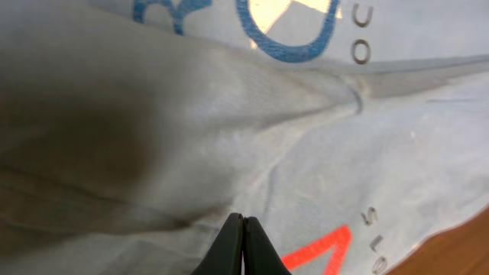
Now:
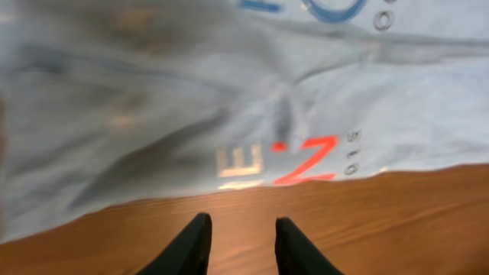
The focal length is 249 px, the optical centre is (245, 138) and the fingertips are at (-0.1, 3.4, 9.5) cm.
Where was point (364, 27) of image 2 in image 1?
[343, 62]
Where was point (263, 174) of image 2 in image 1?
out of view
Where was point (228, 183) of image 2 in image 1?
out of view
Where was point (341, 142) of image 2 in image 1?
[357, 230]
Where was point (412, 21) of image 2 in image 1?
[390, 46]
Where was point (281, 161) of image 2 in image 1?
out of view
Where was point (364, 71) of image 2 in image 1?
[360, 118]
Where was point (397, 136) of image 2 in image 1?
[414, 196]
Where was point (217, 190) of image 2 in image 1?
out of view
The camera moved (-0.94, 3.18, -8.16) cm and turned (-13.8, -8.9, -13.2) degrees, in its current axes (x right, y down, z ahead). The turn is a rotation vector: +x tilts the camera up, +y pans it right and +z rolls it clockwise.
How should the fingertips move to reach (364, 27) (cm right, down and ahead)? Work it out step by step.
In image 1: (343, 62)
Lens distortion: small
With the camera's turn undone = (343, 62) rotated by (13.8, 8.9, 13.2) degrees = (431, 15)
Shift in x = 431 - 364 = 67 px
Pixels from centre = 431 - 245 = 186 px
Depth = (focal length * move right - pixels from centre * move ahead) / shift = (249 * (-0.94) - 186 * (-8.16)) / 67 = (-234.06 - (-1517.76)) / 67 = 1283.7 / 67 = 19.2 cm
Right of the camera = (x - centre x) * depth / focal length = (364 - 245) * 19.2 / 249 = 9.2 cm
Down from the camera = (y - centre y) * depth / focal length = (27 - 138) * 19.2 / 249 = -8.6 cm
From the fingertips = (right, down, depth) - fingertips = (9.2, -8.6, 19.2) - (-0.1, 3.4, 9.5) = (9.3, -12.0, 9.7) cm
Between the fingers? no
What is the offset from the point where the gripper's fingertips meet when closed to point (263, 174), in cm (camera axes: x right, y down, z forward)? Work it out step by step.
In image 1: out of view, so can't triangulate
Depth by eye: about 21.7 cm
Right of the camera = (x - centre x) * depth / focal length = (263 - 245) * 21.7 / 249 = 1.6 cm
Down from the camera = (y - centre y) * depth / focal length = (174 - 138) * 21.7 / 249 = 3.1 cm
From the fingertips = (right, down, depth) - fingertips = (1.6, 3.1, 21.7) - (-0.1, 3.4, 9.5) = (1.7, -0.3, 12.2) cm
Between the fingers? no
